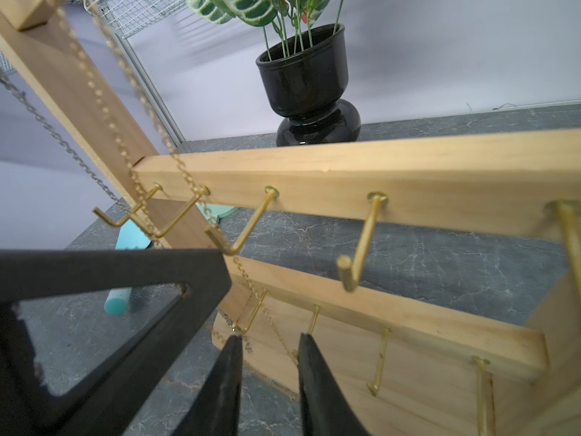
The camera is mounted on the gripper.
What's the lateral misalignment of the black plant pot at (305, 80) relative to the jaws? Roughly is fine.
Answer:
3 centimetres to the right
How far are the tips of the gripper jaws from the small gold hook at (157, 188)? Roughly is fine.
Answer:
9 centimetres
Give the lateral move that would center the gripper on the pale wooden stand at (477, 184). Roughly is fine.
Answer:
5 centimetres to the right
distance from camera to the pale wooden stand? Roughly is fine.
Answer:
6 centimetres
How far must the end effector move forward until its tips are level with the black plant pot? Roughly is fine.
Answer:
18 centimetres
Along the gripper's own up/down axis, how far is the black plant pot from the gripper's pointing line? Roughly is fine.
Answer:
9 centimetres up
